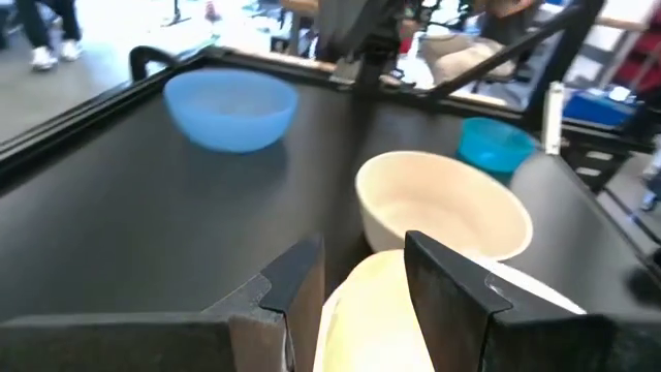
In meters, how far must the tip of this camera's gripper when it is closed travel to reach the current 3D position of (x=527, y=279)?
0.164

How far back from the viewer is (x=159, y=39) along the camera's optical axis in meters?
2.448

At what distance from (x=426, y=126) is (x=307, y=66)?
30.5 centimetres

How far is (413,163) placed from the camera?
390 millimetres

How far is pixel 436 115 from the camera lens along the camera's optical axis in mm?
702

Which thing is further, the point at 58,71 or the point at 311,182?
the point at 58,71

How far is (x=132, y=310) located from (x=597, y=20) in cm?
78.5

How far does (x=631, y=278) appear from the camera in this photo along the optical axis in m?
0.374

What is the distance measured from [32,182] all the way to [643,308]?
0.628m

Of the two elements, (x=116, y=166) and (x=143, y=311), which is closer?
(x=143, y=311)

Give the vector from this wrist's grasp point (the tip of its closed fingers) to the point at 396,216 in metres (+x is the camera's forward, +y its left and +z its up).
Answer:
(0.274, -0.061, -0.013)

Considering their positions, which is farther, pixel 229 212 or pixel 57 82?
pixel 57 82

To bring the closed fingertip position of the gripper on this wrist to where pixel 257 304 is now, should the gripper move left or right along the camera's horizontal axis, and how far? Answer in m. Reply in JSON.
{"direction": "left", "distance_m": 0.024}

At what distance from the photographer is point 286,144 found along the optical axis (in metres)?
0.485

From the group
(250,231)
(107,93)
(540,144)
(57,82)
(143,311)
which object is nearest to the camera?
(143,311)

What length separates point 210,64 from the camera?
0.683 meters

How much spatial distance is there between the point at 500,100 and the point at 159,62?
709mm

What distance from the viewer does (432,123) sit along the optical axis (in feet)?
2.174

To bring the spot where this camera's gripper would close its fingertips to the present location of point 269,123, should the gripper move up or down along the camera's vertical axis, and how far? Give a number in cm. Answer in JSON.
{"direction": "up", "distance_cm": 10.1}

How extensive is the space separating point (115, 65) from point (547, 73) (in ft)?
7.471

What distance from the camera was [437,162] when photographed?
0.389 m

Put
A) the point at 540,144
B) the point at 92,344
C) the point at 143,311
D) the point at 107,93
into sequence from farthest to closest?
the point at 540,144
the point at 107,93
the point at 143,311
the point at 92,344

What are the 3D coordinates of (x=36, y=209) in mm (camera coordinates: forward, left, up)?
(302, 271, -19)

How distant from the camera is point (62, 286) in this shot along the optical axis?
0.246 meters

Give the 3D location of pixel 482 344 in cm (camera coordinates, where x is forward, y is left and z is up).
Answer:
(6.1, -2.7, -2.9)

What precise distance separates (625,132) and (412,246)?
86.6cm

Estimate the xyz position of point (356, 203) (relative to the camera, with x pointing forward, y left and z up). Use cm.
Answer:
(39.7, -2.7, -1.7)
